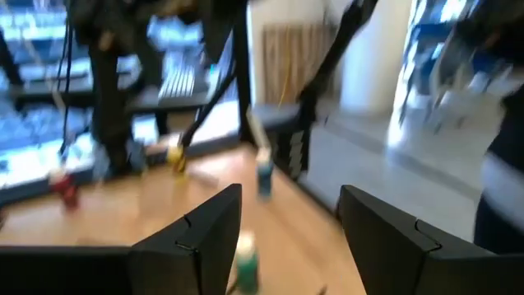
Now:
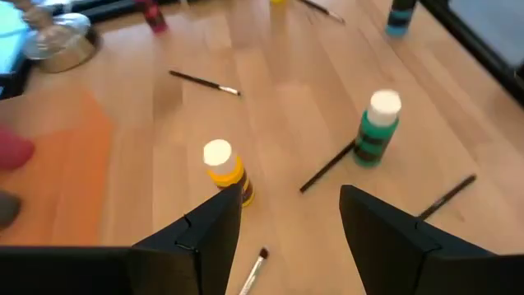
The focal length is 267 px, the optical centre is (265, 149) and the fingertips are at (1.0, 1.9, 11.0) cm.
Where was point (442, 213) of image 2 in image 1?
out of view
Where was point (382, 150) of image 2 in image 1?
[254, 278]
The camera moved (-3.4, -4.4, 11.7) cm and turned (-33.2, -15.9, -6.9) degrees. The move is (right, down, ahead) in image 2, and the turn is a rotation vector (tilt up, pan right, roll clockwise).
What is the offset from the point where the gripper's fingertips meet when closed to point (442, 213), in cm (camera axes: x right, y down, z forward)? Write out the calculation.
In image 1: out of view, so can't triangulate
Depth ~ 27.3 cm
Right of the camera ~ 18.3 cm
Down from the camera ~ 6.6 cm
Offset = (right, down, depth) - fingertips = (18.3, 6.6, 27.3) - (1.0, 1.9, 11.0) = (17.3, 4.7, 16.3) cm
Would the fingertips close on that exact spot? no
